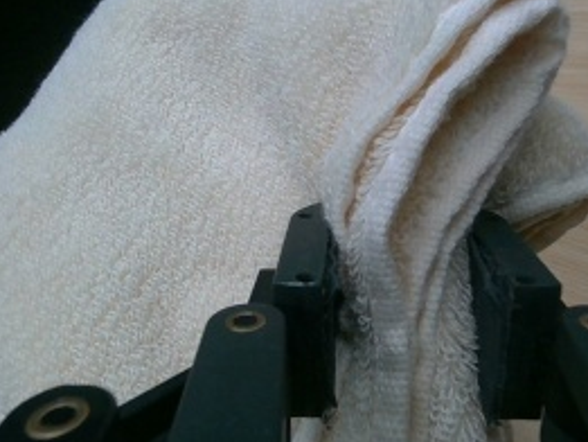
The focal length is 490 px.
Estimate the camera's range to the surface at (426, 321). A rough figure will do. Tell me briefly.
That's 3 inches.
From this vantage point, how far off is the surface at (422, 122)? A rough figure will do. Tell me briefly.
Approximately 3 inches.
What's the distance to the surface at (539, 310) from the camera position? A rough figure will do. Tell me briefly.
About 3 inches from the camera.
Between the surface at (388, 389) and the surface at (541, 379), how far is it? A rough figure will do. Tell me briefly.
Just about 1 inch.
